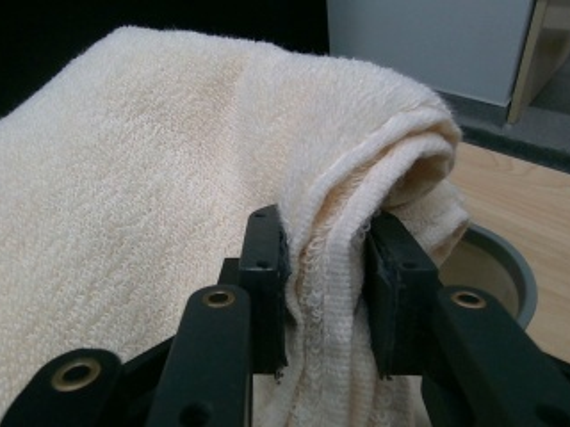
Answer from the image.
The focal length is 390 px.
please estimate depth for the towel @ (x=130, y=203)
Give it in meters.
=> Approximately 0.097 m
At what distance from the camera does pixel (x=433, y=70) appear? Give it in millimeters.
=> Approximately 1330 mm
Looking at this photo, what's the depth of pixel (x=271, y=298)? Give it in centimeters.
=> Approximately 7.4 cm
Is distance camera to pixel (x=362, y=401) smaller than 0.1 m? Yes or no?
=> Yes
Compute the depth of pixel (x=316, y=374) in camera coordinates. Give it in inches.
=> Approximately 3.1 in
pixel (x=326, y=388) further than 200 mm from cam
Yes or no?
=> No
